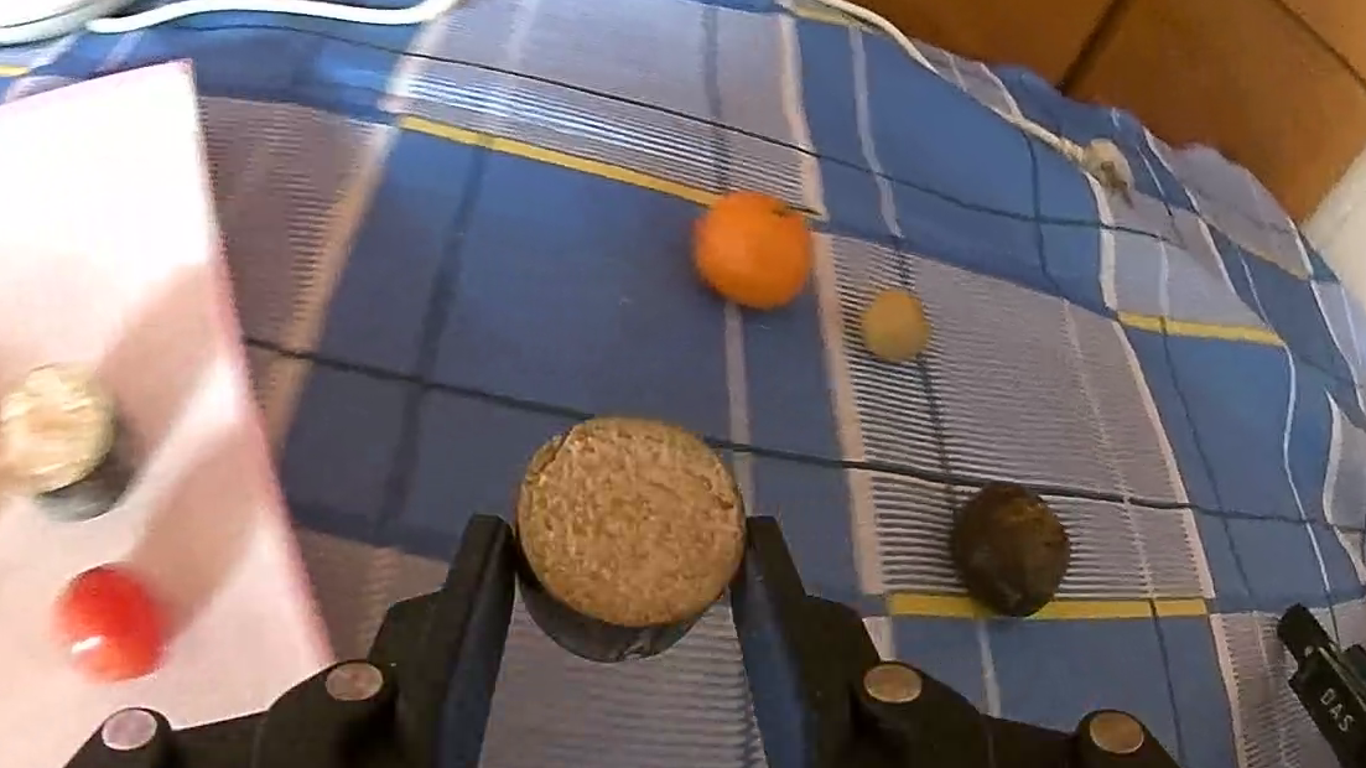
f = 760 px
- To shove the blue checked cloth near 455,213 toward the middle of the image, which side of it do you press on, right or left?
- left
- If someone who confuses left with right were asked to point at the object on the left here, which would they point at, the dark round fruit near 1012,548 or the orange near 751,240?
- the dark round fruit
